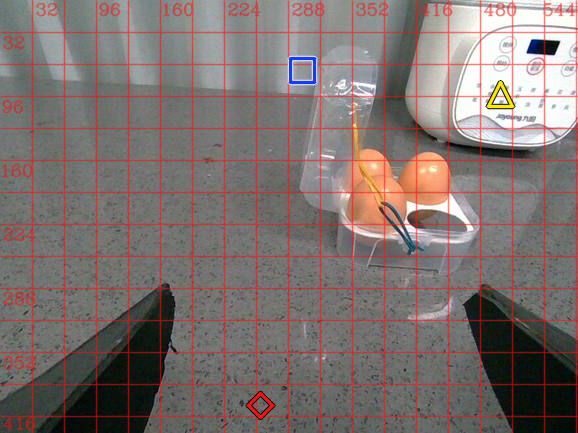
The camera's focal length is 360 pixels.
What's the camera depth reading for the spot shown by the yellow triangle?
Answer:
approx. 41.8 cm
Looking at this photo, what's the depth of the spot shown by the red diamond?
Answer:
approx. 17.3 cm
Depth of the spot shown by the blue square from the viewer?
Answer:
approx. 68.8 cm
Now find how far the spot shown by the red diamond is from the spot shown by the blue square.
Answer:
approx. 64.0 cm
